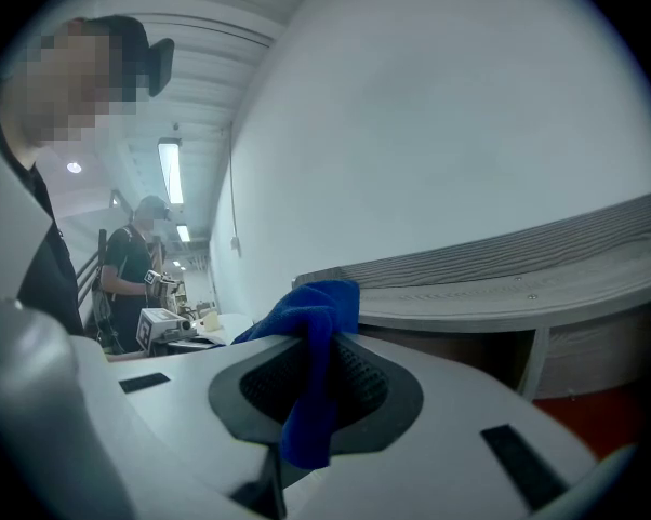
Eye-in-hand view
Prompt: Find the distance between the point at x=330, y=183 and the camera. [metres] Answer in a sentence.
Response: The camera sees the point at x=330, y=183 at a depth of 0.375 metres.

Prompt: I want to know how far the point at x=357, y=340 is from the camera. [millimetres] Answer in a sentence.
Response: The point at x=357, y=340 sits 92 millimetres from the camera.

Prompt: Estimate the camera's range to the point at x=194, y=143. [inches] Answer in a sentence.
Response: The point at x=194, y=143 sits 46.6 inches from the camera.

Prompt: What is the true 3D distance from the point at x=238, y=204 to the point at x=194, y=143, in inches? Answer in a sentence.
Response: A string stretched from the point at x=238, y=204 to the point at x=194, y=143 would measure 45.6 inches.

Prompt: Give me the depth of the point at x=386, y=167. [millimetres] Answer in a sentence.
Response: The z-distance from the camera to the point at x=386, y=167 is 264 millimetres.

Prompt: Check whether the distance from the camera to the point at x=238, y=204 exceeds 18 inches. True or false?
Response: True.

